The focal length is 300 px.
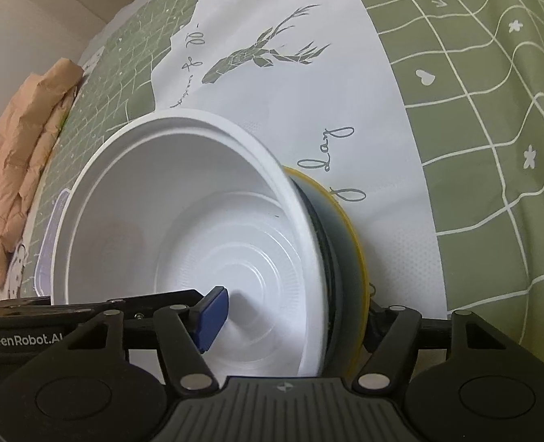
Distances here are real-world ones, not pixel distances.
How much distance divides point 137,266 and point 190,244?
33mm

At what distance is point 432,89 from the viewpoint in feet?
0.607

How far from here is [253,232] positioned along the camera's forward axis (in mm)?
148

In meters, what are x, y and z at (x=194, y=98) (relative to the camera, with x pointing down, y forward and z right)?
(-0.150, 0.340, -0.096)

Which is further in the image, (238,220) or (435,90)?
(435,90)

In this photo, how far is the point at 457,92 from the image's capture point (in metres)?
0.174

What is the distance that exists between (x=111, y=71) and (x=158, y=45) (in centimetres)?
23.1

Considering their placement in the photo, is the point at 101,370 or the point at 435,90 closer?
the point at 101,370

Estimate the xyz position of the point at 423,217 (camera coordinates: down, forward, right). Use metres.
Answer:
(-0.002, 0.165, 0.090)

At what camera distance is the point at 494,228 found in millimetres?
135

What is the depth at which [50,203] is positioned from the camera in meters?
0.558

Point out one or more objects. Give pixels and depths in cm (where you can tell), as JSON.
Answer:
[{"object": "yellow plate", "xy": [357, 256]}, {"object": "white plastic bowl", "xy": [185, 232], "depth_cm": 16.2}, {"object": "green checked tablecloth", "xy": [505, 131], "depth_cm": 14.6}, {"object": "crumpled brown paper bag", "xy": [27, 167], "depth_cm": 70.1}, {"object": "plastic container", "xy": [45, 248], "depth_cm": 39.1}]

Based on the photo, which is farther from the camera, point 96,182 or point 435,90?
point 435,90

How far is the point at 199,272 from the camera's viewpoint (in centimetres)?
16.1

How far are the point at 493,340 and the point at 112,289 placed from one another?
16.9 centimetres

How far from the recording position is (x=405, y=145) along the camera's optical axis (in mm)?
185

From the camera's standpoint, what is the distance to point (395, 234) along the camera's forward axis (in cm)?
17.1
